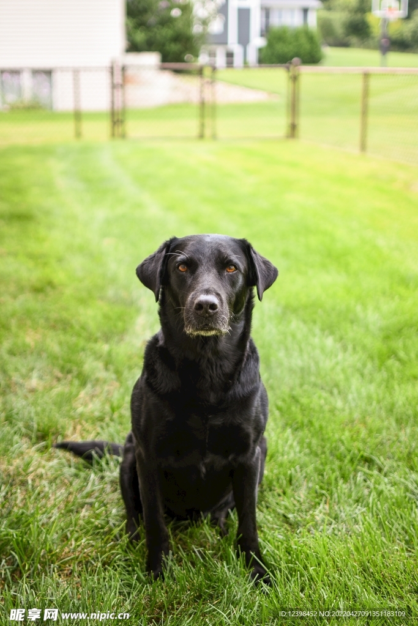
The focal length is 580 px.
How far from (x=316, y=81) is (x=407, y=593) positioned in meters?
15.8

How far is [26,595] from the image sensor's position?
73.7 inches

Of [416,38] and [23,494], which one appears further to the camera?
[416,38]

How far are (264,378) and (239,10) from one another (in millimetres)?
31365

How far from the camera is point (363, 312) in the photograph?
4215 mm

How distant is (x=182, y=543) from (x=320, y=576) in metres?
0.58

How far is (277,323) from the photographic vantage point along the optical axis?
418cm

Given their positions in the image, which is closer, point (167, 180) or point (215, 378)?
point (215, 378)

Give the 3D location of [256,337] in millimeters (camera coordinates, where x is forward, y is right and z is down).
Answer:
(3957, 320, 168)

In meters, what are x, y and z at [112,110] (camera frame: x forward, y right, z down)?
(14.21, -2.36, -4.94)

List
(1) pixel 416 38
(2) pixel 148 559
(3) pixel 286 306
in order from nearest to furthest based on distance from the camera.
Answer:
1. (2) pixel 148 559
2. (3) pixel 286 306
3. (1) pixel 416 38

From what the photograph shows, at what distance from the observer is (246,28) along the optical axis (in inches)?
1158

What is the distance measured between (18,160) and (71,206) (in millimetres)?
4116

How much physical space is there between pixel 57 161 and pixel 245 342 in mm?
9683

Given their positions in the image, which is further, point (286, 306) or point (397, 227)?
point (397, 227)

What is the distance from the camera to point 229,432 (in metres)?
1.97

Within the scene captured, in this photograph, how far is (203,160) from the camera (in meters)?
10.8

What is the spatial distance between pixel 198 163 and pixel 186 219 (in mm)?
3983

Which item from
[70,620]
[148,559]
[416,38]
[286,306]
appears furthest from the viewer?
[416,38]

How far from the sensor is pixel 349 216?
666 cm

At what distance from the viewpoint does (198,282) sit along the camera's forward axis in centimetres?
209

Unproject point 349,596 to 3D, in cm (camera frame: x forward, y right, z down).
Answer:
(185, 45, 90)

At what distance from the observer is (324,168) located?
9516mm
